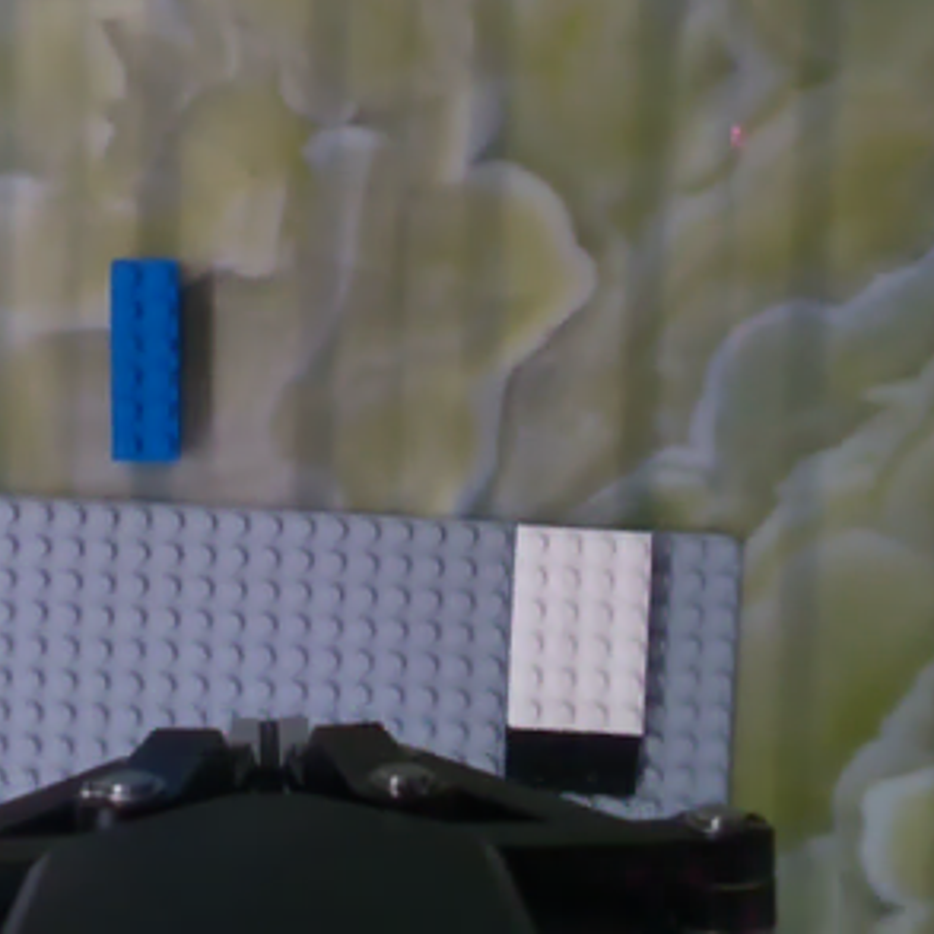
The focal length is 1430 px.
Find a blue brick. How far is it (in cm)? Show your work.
Pixel: (144, 277)
Edge pixels: (146, 262), (146, 459)
Apparent size = 459 - 262 = 197 px
Physical size ≈ 4.6 cm
Distance = focal length × physical size / apparent size = 1430 × 4.6 / 197 = 33.4 cm
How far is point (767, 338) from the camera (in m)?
0.350
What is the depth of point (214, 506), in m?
0.347
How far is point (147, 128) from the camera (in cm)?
34.5
